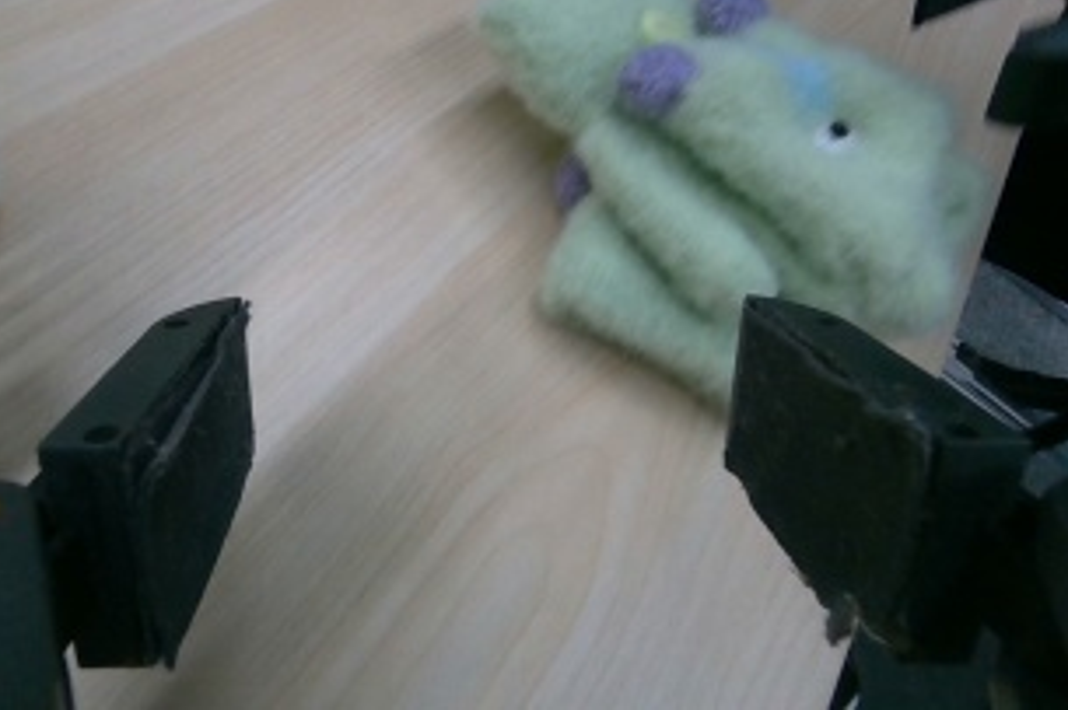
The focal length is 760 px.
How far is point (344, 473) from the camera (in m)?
0.133
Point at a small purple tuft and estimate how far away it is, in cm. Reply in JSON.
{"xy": [730, 1], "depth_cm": 16.9}
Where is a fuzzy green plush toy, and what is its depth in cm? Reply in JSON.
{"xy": [765, 176], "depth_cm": 14.9}
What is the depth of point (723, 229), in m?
0.154
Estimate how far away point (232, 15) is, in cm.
18.2
